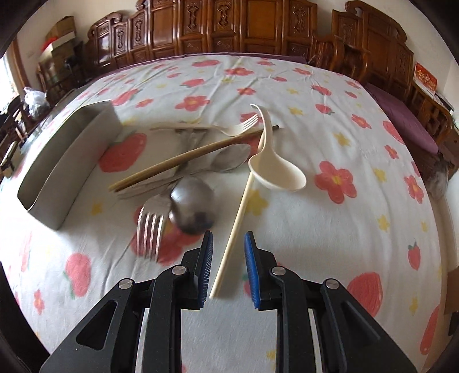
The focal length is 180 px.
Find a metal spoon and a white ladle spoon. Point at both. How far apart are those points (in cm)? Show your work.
Metal spoon: pixel (193, 209), depth ≈ 14.7 cm
White ladle spoon: pixel (270, 169), depth ≈ 16.6 cm
Difference across the image ≈ 7.8 cm
Depth difference = 16.6 - 14.7 = 1.9 cm
Total distance = sqrt(difference across the image^2 + depth difference^2) = sqrt(7.8^2 + 1.9^2) = 8.0 cm
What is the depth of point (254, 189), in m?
0.17
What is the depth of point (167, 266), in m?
0.13
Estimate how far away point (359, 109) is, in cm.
26.6
